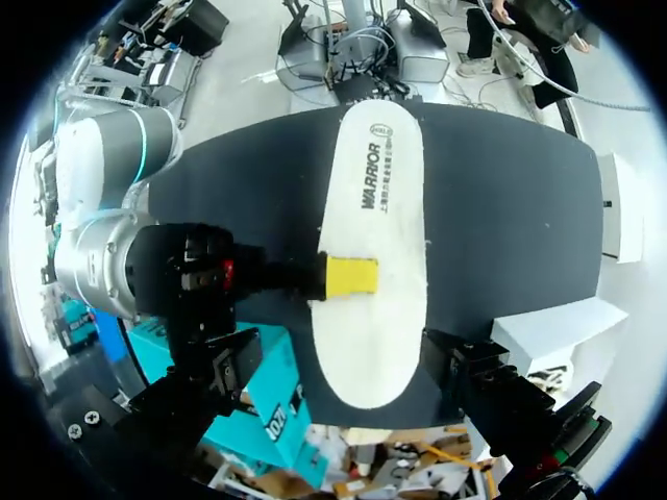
For point x=242, y=427 versus the insole at x=370, y=251, the deeper object is point x=242, y=427.
Going straight from point x=347, y=298 to point x=338, y=365 covers 2 inches.
distance from point x=302, y=229 to the insole at x=370, y=251 is roughly 9 inches
The distance between the camera and point x=513, y=297 comes out to 12 inches.
Point x=513, y=297 and point x=366, y=179 sit about 14 inches from each other.
